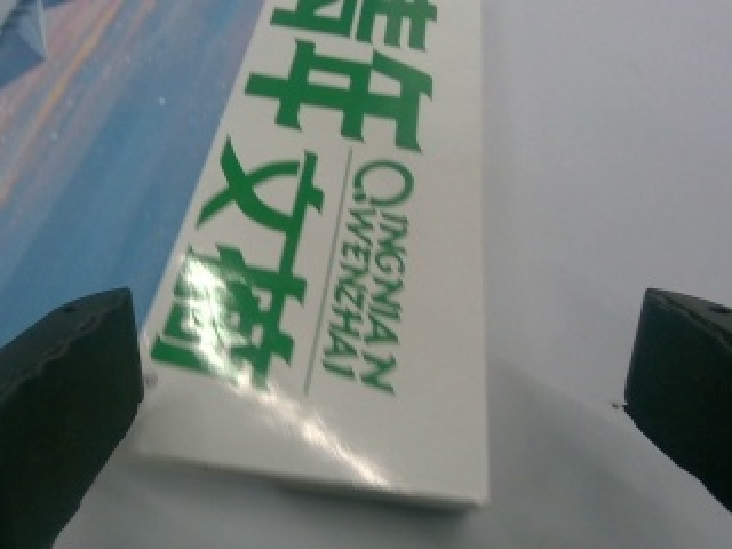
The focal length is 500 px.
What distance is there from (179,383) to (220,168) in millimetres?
59

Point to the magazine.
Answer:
[312,229]

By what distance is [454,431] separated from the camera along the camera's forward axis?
95mm

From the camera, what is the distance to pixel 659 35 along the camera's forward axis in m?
0.18

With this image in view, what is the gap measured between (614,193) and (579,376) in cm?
5.8

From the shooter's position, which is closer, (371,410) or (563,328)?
(371,410)

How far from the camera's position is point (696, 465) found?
7.4 cm

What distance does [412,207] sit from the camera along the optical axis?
12.0 centimetres

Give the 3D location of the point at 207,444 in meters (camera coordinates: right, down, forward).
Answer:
(-0.031, 0.033, 0.094)

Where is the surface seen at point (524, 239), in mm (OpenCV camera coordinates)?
(43, -10, 138)

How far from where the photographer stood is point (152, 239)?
108mm

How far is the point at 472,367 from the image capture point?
101 millimetres

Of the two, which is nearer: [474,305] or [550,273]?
[474,305]

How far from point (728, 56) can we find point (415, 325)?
15.7 cm

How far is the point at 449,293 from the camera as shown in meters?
0.11

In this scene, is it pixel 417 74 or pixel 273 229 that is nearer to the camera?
pixel 273 229

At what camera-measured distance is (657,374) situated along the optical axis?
7.9cm
